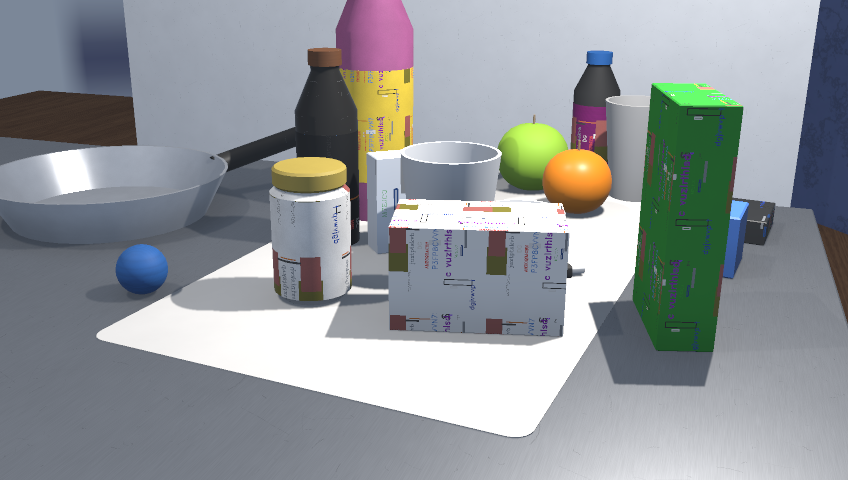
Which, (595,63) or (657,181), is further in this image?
(595,63)

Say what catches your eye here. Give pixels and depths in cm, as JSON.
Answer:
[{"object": "jar", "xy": [311, 230], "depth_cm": 65.6}]

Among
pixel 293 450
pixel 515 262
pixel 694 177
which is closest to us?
pixel 293 450

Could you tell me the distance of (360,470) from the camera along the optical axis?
470mm

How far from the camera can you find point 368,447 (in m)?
0.492

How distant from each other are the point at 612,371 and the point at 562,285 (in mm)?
71

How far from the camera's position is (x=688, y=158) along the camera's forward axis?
0.566m

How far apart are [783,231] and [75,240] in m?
0.678

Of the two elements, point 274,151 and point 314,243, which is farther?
point 274,151

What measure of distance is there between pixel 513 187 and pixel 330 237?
394 mm

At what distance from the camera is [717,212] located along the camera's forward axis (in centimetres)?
57.6

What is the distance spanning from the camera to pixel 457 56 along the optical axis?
1381mm

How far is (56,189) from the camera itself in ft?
3.141

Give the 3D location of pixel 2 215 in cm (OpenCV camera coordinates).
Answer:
(-39.7, -2.3, 83.0)

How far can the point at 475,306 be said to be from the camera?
627 mm

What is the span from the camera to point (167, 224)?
2.761ft

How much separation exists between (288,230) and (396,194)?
0.488 feet

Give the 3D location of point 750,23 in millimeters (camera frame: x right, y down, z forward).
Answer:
(458, -304, 1234)
